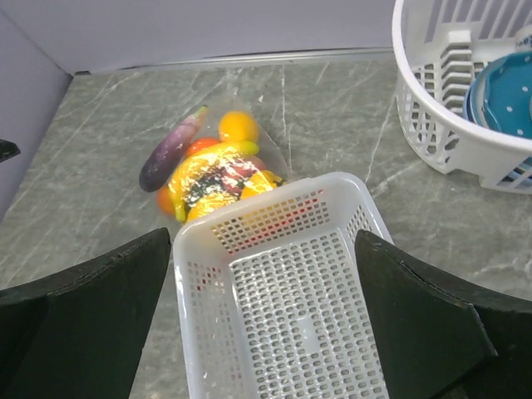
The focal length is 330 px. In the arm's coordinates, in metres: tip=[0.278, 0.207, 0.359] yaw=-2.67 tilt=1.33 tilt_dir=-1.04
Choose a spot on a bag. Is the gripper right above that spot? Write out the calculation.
Bag: pixel (212, 170)
Where the gripper would land: (328, 315)
Gap right in the picture ≈ -0.151 m
Gap up in the picture ≈ 0.201 m
Picture right, in the arm's axes = (cos(yaw), sin(yaw)) = (cos(-2.67), sin(-2.67)) = (-0.891, -0.454)
Picture up, in the arm's axes = (-sin(yaw), cos(yaw)) = (0.454, -0.891)
Move = gap right * picture right + gap up * picture up = -0.151 * (-0.891, -0.454) + 0.201 * (0.454, -0.891) = (0.226, -0.111) m
Target = tip + move = (0.278, 0.207) + (0.226, -0.111) = (0.504, 0.096) m
Length of the move = sqrt(0.226^2 + (-0.111)^2) = 0.252 m
Lined up (within 0.02 m)? 0.252 >= 0.02, so no
